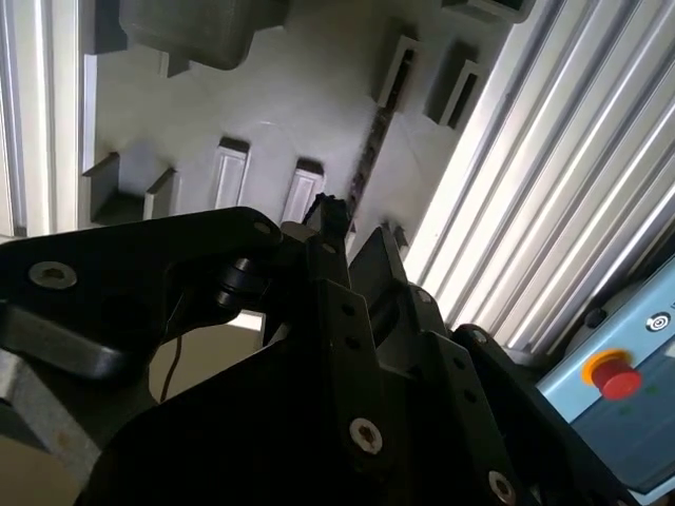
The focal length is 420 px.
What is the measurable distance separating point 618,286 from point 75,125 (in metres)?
0.399

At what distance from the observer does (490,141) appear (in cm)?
26.4

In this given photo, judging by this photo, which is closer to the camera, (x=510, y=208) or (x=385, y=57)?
(x=385, y=57)

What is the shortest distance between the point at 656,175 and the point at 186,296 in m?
0.319

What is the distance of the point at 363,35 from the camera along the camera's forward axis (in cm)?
22.3

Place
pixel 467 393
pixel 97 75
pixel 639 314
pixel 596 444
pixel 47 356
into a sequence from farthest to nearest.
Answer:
pixel 596 444, pixel 639 314, pixel 97 75, pixel 467 393, pixel 47 356

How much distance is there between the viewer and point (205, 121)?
0.240 meters

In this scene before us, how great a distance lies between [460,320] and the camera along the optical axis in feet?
1.105

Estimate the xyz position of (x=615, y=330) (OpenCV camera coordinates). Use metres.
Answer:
(0.202, 0.057, 0.298)

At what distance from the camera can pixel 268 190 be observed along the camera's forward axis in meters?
0.262

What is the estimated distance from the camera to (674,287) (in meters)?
0.282

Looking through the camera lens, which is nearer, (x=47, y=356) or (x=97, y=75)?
(x=47, y=356)

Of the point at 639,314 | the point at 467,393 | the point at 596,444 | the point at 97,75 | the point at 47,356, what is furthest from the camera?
the point at 596,444

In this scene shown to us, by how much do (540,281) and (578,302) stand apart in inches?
1.66

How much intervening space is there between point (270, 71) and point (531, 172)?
178 millimetres

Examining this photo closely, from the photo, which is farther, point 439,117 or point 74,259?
point 439,117

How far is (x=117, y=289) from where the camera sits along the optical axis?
70 millimetres

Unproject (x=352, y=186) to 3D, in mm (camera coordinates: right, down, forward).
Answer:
(10, -42, 265)

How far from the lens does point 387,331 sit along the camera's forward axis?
11.4cm

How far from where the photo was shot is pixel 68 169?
257 millimetres

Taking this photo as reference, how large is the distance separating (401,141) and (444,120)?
0.032 metres

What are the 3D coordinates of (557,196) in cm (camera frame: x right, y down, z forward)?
(15.2, -3.8, 28.5)

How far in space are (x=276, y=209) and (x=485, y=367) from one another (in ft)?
0.617
